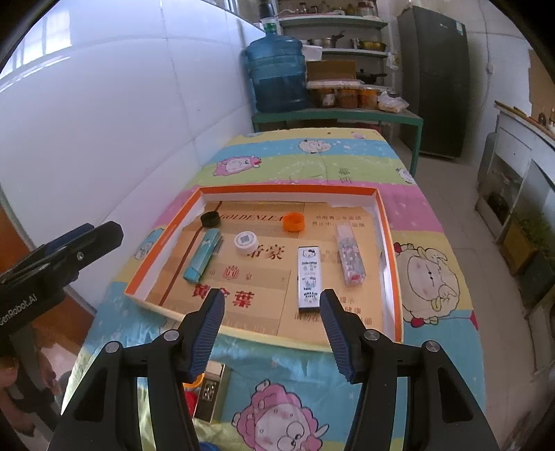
Not the pixel distance, the real one: how far is the surface at 233,411 from the surface at 264,94 in inches?
Answer: About 42.9 inches
How far away does the surface at 351,212 sit from the point where this was shot in inches?
Answer: About 11.8 inches
Is the surface at 202,217 out past 26 inches from the camera? Write 1 for yes and 0 for no.
Answer: 0
